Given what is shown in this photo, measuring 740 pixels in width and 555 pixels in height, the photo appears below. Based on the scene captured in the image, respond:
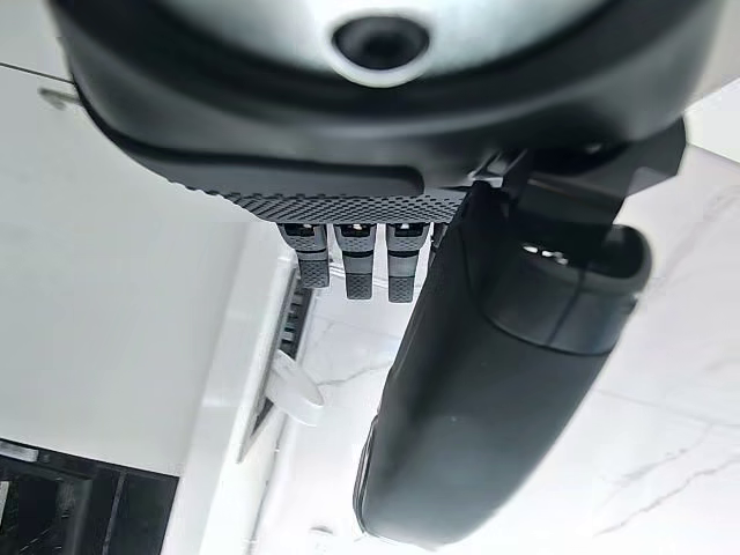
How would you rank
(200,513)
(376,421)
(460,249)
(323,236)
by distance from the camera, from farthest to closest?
(200,513) > (323,236) > (376,421) > (460,249)

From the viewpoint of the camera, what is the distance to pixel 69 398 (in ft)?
1.204

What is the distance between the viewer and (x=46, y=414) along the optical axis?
1.198ft

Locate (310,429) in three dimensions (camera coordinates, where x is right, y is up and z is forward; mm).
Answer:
(-192, -350, 878)

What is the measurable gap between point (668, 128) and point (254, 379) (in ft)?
1.225

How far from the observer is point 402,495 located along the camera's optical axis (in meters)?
0.081

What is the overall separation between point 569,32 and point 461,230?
29mm

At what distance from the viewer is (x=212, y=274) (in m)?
0.376

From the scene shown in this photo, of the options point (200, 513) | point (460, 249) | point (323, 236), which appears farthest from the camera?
point (200, 513)

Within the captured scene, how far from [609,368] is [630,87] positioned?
998 millimetres

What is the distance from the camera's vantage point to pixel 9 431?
1.186 feet

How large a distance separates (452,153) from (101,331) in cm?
44.6

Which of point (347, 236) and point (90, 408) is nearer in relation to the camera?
point (347, 236)

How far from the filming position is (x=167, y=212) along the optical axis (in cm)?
36.9

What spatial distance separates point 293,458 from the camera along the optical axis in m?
0.874

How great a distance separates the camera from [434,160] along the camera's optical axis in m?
0.057

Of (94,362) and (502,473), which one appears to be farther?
(94,362)

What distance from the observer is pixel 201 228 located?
373 millimetres

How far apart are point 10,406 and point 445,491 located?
50.6 centimetres

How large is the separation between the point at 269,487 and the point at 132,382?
2.078ft

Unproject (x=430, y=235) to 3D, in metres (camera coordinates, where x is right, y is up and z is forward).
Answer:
(0.021, 0.026, 0.165)

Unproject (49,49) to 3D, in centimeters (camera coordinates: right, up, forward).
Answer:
(-35.0, 25.1, 34.8)

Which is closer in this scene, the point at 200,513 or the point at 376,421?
the point at 376,421
